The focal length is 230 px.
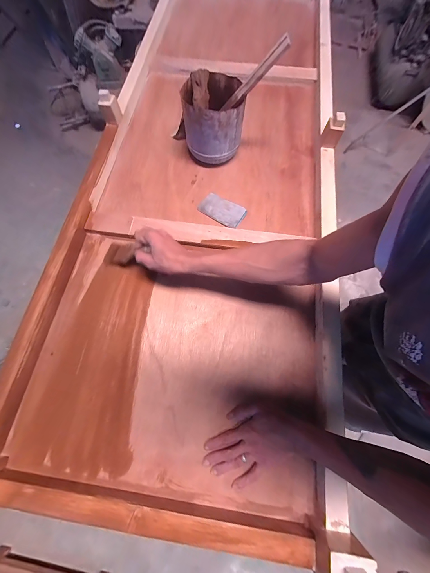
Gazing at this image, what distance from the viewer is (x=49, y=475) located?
40.8 centimetres

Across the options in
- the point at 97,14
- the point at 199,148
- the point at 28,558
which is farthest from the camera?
the point at 97,14

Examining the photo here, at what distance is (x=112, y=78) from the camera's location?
1900 mm

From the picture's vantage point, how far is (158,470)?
0.413 meters

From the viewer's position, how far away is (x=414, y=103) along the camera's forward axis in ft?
6.111

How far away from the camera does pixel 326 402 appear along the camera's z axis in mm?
414

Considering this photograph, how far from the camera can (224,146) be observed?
584mm

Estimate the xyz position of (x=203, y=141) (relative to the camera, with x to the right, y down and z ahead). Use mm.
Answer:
(-29, -363, 573)

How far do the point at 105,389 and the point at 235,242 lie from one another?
421 mm

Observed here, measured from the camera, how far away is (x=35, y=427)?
1.405ft

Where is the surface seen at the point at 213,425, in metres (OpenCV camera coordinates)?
(-0.003, 0.263, 0.436)

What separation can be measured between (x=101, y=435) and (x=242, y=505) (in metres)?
0.280

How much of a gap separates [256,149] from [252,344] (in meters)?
0.550

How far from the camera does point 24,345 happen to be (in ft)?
1.494

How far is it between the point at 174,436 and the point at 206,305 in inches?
10.27

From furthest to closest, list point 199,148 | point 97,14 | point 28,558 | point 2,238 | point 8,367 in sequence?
point 2,238
point 97,14
point 28,558
point 199,148
point 8,367

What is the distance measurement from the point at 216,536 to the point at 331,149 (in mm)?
848

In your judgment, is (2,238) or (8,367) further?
(2,238)

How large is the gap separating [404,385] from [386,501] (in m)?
0.139

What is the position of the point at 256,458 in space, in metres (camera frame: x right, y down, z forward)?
(0.073, 0.301, 0.402)

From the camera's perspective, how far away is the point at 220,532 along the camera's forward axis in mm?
355

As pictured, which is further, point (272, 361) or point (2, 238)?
point (2, 238)

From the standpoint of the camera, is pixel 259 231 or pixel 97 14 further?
pixel 97 14
